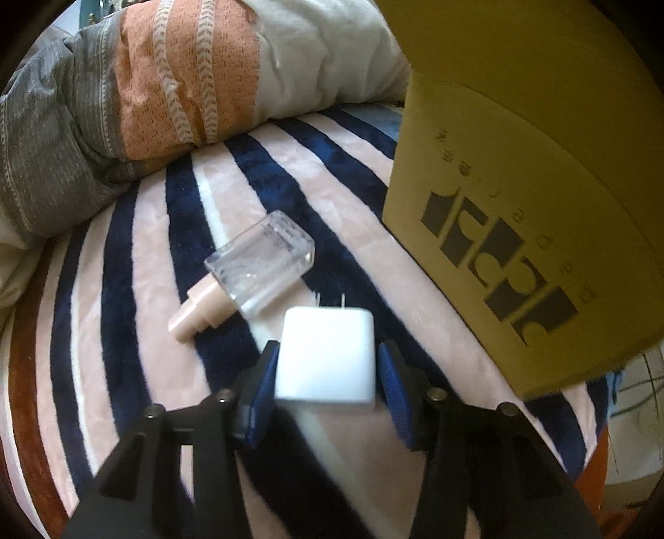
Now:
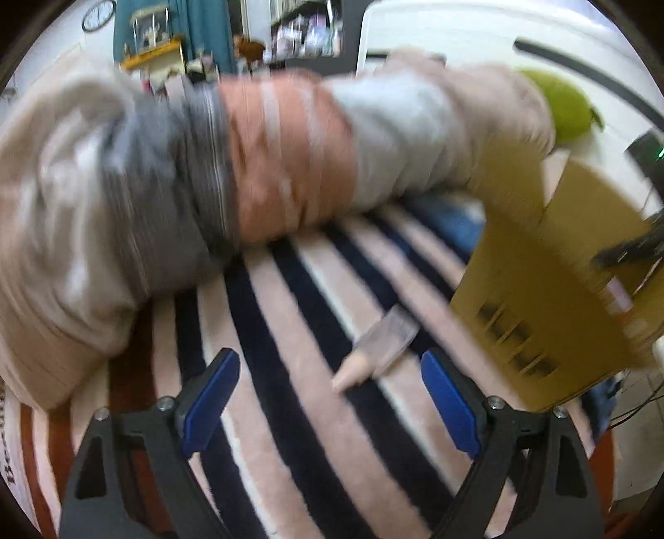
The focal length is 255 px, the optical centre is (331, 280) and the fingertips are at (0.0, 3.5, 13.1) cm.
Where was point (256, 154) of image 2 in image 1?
[139, 58]
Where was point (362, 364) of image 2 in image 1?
[215, 296]
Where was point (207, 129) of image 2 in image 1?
[97, 45]
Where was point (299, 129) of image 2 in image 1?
[188, 21]
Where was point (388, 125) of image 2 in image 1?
[301, 3]
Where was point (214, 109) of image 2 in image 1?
[109, 25]
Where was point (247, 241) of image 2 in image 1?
[135, 161]
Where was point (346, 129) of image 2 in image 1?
[247, 15]
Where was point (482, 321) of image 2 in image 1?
[428, 234]
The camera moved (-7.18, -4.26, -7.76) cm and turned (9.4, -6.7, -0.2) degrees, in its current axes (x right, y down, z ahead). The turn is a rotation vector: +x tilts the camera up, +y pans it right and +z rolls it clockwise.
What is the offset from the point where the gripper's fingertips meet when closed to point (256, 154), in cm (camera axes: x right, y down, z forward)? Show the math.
Same point in image 1: (139, 58)
Lens distortion: too large to triangulate
Depth ≈ 22.5 cm
Right of the camera ≈ -7.6 cm
Down from the camera ≈ -12.6 cm
From the fingertips = (right, down, depth) − fingertips = (-7.6, -12.6, 22.5) − (0.0, 3.5, 13.1) = (-7.6, -16.1, 9.4) cm
Between the fingers? no
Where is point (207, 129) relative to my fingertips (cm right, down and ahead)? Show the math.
Same point in image 1: (97, 45)
Lens distortion: too large to triangulate
Depth ≈ 19.6 cm
Right of the camera ≈ -12.2 cm
Down from the camera ≈ -14.8 cm
From the fingertips = (right, down, depth) − fingertips = (-12.2, -14.8, 19.6) − (0.0, 3.5, 13.1) = (-12.2, -18.3, 6.5) cm
Between the fingers? no
